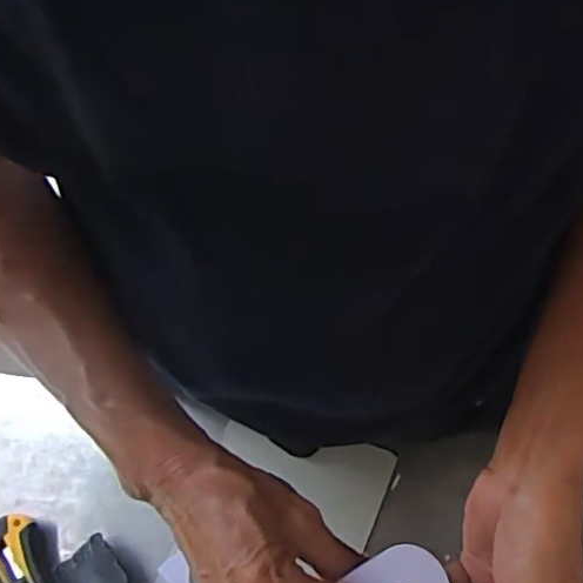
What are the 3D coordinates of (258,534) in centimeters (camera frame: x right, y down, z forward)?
(-1.5, 12.1, 32.1)

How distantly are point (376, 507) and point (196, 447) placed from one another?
7.69 inches

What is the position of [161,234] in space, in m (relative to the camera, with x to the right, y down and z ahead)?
(-0.057, -0.023, 0.338)

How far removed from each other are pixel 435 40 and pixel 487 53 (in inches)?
0.84

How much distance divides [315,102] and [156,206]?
3.44 inches

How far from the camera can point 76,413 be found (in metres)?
0.376

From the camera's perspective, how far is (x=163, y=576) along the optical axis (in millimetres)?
502

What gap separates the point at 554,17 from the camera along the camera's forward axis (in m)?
0.257

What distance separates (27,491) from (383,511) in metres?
0.285

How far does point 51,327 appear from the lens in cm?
38.0

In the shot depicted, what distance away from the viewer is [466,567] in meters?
0.351

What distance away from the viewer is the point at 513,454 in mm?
322

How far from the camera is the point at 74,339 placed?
377 millimetres

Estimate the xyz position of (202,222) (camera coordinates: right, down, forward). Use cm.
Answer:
(-3.6, -2.7, 31.9)

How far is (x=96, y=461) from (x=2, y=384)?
0.111 m

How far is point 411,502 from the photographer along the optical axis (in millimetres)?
498

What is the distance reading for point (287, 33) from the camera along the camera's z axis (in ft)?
0.947
